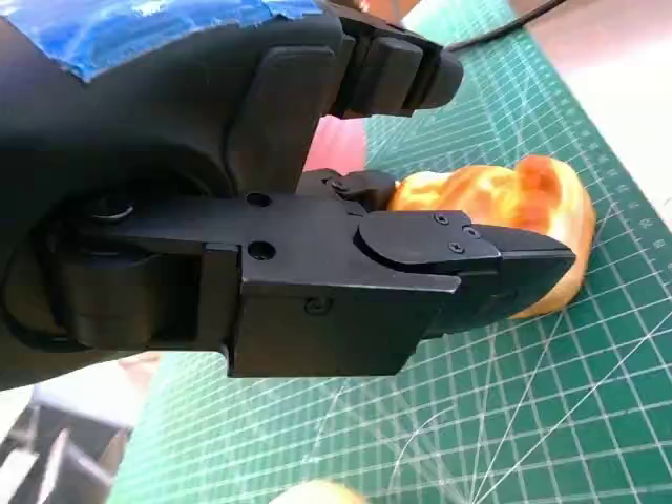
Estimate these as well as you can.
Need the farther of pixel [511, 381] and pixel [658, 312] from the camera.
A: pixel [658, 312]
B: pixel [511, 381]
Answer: B
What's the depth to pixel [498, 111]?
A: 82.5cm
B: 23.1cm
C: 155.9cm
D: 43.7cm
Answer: B
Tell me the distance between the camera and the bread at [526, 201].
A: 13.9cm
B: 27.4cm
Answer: A
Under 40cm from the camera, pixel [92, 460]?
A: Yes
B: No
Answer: B
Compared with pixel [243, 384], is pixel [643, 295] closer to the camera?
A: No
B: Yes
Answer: B
